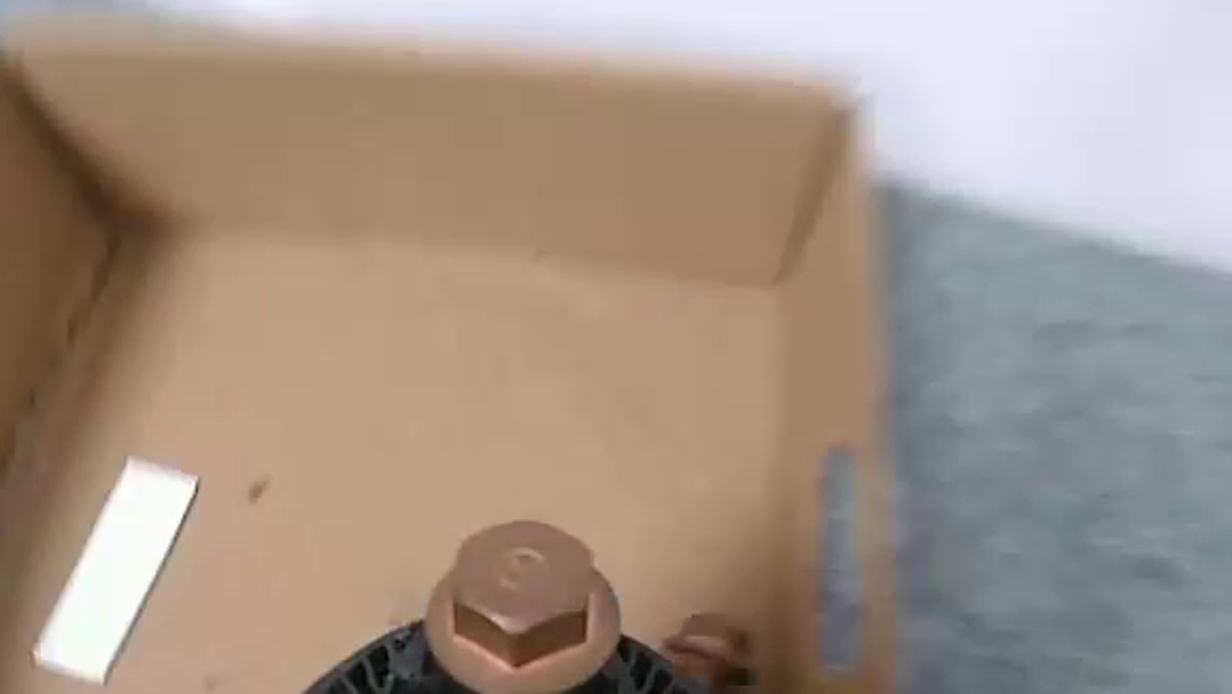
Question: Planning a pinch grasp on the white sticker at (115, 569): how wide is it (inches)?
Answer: 0.8 in.

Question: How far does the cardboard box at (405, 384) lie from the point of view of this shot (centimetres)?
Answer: 24.8 cm.

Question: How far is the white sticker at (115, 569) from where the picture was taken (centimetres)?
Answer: 22.7 cm.

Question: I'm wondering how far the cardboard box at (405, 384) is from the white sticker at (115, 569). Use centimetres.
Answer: 8.2 cm.

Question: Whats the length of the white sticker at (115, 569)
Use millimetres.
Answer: 52 mm.

